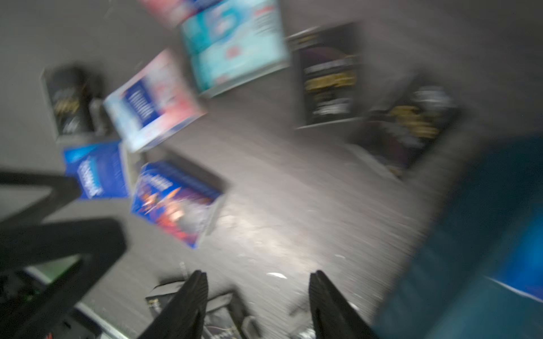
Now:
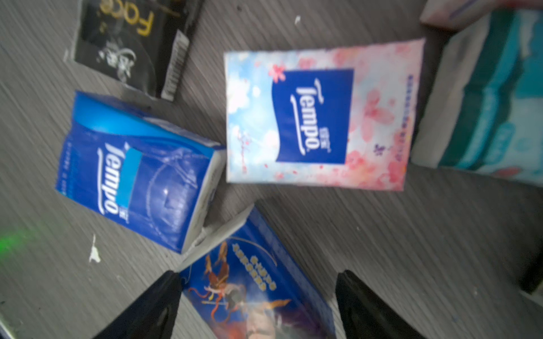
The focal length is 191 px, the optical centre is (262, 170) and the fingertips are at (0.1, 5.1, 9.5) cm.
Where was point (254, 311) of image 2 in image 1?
[168, 201]
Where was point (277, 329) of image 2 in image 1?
[181, 204]
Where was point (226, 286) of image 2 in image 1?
[151, 196]
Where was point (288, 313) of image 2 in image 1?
[182, 193]
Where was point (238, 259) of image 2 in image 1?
[150, 180]
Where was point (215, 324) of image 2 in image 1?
[156, 220]
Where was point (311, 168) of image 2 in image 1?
[153, 125]
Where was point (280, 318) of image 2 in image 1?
[179, 198]
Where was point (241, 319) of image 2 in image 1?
[165, 210]
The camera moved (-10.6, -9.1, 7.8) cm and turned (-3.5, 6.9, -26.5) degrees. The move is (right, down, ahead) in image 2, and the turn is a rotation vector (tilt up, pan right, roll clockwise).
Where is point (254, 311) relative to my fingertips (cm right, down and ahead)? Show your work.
In image 1: (168, 201)
Lens distortion: small
Corrected for the turn = (168, 201) rotated by (3.5, -6.9, 26.5) degrees = (137, 138)
Shift in y = 138 - 311 = -173 px
Pixels from centre = 138 - 170 = -32 px
Depth = (focal length · move down - pixels from centre · move ahead) / shift = (191 · (-9.1) - (-32) · 7.8) / (-173) = (-1738.1 - (-249.6)) / (-173) = -1488.5 / (-173) = 8.6 cm
Right of the camera ≈ -0.3 cm
Down from the camera ≈ 6.0 cm
Offset = (right, down, depth) - fingertips = (-0.3, 6.0, 8.6) - (0.1, 5.1, 9.5) = (-0.4, 0.9, -0.9) cm
If I closed now, would that point be between the fingertips? yes
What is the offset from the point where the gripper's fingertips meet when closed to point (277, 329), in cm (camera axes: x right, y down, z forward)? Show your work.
In image 1: (181, 204)
Lens distortion: small
Corrected for the turn = (181, 204) rotated by (3.5, -6.9, 26.5) degrees = (149, 147)
Shift in y = 147 - 329 = -182 px
Pixels from centre = 147 - 170 = -23 px
Depth = (focal length · move down - pixels from centre · move ahead) / shift = (191 · (-9.1) - (-23) · 7.8) / (-182) = (-1738.1 - (-179.4)) / (-182) = -1558.7 / (-182) = 8.6 cm
Right of the camera ≈ 0.7 cm
Down from the camera ≈ 6.7 cm
Offset = (right, down, depth) - fingertips = (0.7, 6.7, 8.6) - (0.1, 5.1, 9.5) = (0.6, 1.6, -0.9) cm
If I closed now, would that point be between the fingertips? maybe
